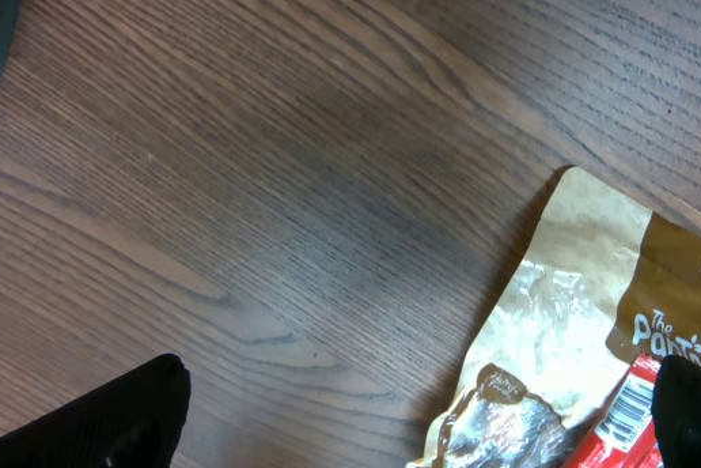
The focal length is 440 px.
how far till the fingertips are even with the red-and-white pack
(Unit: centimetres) Still 5.6 cm.
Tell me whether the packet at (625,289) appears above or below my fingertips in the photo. The packet at (625,289) appears above the fingertips in the photo.
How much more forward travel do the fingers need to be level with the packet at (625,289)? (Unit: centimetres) The packet at (625,289): 9.0 cm.
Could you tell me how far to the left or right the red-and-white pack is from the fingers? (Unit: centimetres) Maybe 8.8 cm to the right.
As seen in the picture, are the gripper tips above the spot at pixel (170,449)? Yes.
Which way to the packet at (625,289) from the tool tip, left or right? From what I can see, right.
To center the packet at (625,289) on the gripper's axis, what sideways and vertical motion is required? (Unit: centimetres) Shift 9.3 cm to the right and 3.8 cm down.
